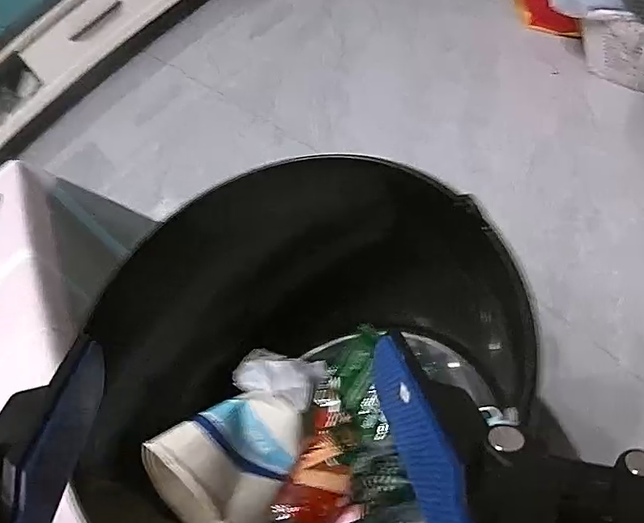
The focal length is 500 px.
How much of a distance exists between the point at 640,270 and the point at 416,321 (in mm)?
424

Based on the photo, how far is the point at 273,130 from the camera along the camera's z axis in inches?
41.99

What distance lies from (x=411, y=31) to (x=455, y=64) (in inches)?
7.89

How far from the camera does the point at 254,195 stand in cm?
27.6

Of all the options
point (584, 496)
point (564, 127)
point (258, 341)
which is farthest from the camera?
point (564, 127)

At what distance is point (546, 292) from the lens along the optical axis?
619 mm

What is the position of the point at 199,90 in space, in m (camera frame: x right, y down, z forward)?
(-0.342, -0.488, 1.334)

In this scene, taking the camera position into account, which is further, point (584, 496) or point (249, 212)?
point (249, 212)

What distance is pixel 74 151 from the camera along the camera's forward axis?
1.45 metres

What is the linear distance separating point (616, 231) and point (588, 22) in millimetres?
362

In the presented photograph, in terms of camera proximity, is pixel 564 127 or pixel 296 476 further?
pixel 564 127

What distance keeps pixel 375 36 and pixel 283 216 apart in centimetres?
101.6

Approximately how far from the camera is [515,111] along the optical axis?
820mm

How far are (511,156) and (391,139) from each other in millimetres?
236

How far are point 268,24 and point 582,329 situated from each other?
1284mm

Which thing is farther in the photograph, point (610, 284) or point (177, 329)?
point (610, 284)

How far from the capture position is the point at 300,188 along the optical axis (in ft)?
0.89

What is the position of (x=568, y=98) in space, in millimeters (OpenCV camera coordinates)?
(451, -275, 783)

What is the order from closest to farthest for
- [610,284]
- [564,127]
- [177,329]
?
[177,329]
[610,284]
[564,127]

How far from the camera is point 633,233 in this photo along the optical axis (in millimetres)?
601

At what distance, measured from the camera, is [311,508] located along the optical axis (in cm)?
25.2

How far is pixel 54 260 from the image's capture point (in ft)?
1.19

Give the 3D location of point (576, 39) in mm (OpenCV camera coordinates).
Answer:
(539, -430, 853)
